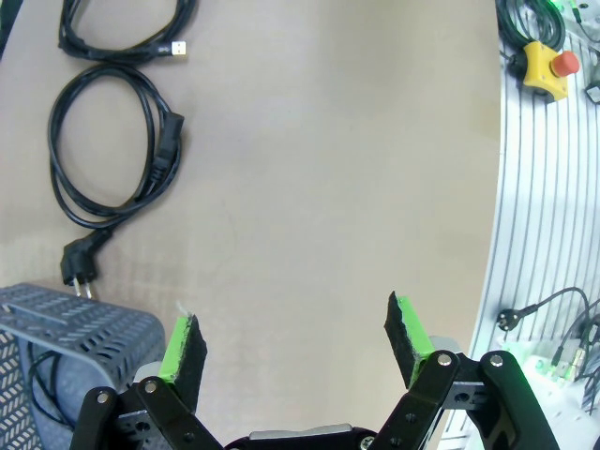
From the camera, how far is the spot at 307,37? From the viewpoint of this photo, the spot at 307,37 is 0.28 m away.
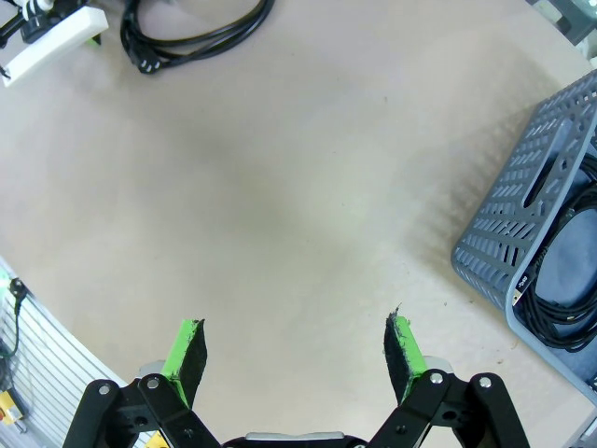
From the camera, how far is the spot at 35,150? From the viewpoint of this photo, the spot at 35,150 is 0.30 m away.
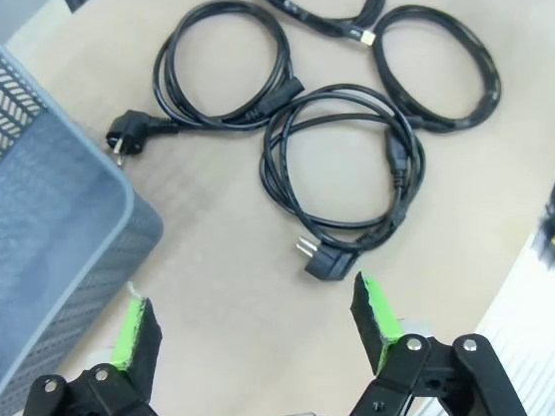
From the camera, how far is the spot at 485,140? From the viewpoint of this photo, the spot at 485,140 is 0.37 m away.
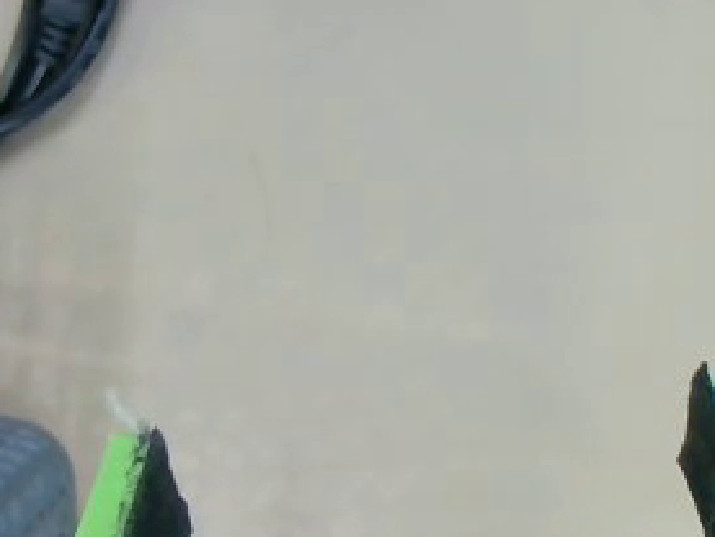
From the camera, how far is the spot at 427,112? From the viewpoint of this photo, the spot at 427,112 is 0.29 m away.
